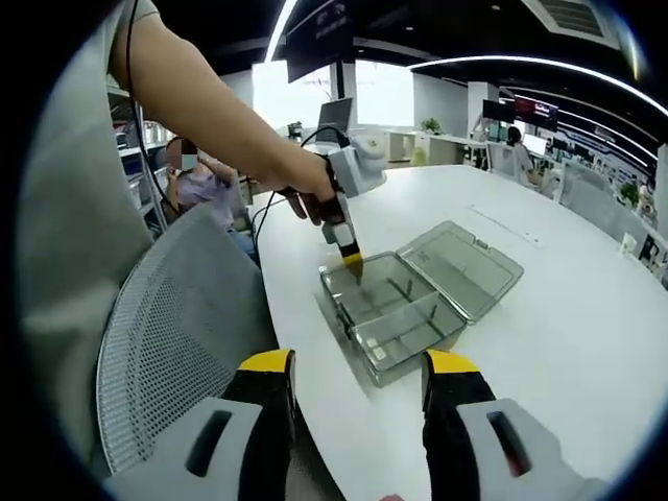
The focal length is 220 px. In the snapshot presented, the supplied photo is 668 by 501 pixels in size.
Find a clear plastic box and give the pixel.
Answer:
[391,312]

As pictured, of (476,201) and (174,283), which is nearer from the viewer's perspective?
(174,283)

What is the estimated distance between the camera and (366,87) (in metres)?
3.711

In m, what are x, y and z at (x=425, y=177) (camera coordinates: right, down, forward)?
(0.314, -0.325, 0.861)

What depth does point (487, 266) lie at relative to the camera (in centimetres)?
26.6

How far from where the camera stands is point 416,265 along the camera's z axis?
1.027 ft

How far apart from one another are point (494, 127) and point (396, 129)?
225.9cm

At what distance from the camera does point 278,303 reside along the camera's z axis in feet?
1.025

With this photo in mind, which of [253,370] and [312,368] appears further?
[312,368]

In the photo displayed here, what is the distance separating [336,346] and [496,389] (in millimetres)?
202

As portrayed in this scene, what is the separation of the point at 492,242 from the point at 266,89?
4.315m

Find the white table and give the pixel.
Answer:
[564, 346]

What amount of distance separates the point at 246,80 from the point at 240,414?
178.75 inches

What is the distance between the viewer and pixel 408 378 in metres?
0.207

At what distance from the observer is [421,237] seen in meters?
0.343

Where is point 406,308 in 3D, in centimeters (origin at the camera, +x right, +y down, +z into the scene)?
(6.0, 5.9, 23.1)

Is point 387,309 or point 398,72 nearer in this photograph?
point 387,309

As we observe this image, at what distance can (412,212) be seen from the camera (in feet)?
1.839

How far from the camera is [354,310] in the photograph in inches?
11.63
